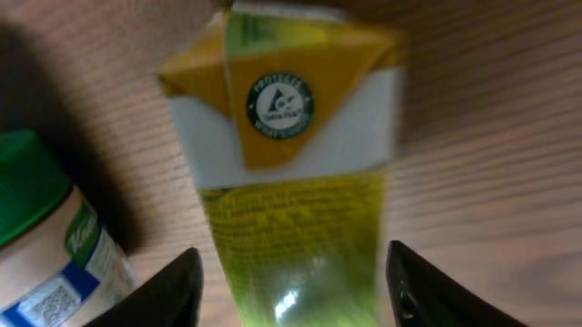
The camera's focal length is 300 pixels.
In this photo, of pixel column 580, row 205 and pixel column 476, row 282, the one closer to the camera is pixel column 580, row 205.
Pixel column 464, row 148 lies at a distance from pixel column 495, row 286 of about 8.7 cm.
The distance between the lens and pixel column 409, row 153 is 11.4 cm.
